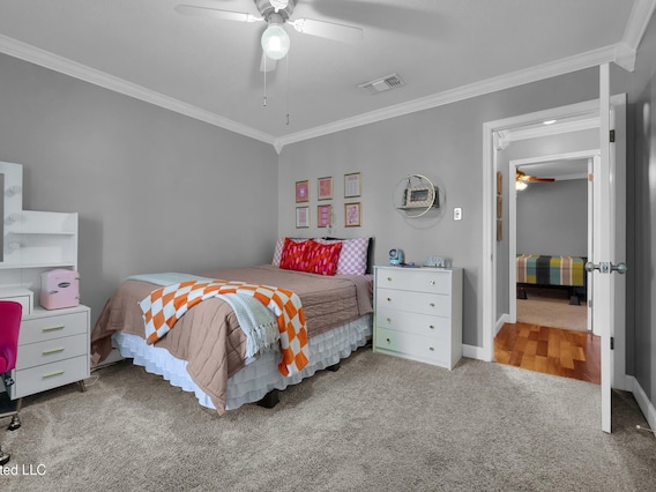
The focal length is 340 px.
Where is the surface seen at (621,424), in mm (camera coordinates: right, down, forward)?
(1668, 1016, 2016)

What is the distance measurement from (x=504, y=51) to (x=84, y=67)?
325 cm

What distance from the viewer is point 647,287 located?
210 cm

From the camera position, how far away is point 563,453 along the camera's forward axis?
174 cm

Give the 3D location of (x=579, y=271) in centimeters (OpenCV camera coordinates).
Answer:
(415, 43, 585)

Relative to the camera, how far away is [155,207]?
10.7 ft

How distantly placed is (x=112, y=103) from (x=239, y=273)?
1881 millimetres

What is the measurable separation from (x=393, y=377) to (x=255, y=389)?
1108 mm

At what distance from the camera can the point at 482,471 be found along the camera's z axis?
62.9 inches

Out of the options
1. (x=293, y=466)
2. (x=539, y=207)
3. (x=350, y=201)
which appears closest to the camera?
(x=293, y=466)

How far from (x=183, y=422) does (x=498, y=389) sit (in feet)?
6.94

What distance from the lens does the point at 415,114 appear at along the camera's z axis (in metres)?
3.49

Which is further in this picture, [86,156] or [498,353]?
[498,353]

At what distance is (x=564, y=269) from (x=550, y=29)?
4.79 m

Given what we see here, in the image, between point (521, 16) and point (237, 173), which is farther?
point (237, 173)

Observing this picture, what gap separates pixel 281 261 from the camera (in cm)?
391

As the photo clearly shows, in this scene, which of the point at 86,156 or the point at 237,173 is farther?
the point at 237,173

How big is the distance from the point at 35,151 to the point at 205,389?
2231 mm

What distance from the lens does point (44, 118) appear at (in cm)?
254

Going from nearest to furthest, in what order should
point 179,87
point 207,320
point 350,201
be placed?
point 207,320, point 179,87, point 350,201

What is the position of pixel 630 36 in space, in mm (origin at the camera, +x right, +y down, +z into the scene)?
(1983, -1379, 2334)

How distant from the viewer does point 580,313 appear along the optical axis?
203 inches

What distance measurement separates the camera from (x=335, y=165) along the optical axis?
4.06 m
